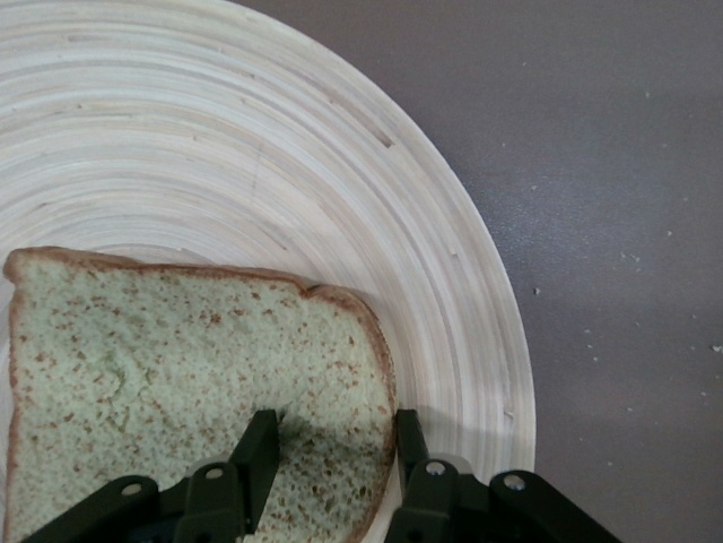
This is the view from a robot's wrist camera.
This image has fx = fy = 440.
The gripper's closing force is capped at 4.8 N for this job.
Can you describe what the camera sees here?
A slice of speckled bread with a brown crust lies on a round, pale plate with a ringed pattern. Two black gripper fingers reach in from the bottom, one over the slice and the other by its right edge. The surface around the plate is grey and dotted with small crumbs.

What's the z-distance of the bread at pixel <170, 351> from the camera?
157 millimetres

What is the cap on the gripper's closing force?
4.8 N

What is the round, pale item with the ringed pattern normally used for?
It is normally used for holding or serving food.

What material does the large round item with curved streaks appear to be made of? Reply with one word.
Wood

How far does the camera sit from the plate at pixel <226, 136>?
155 millimetres

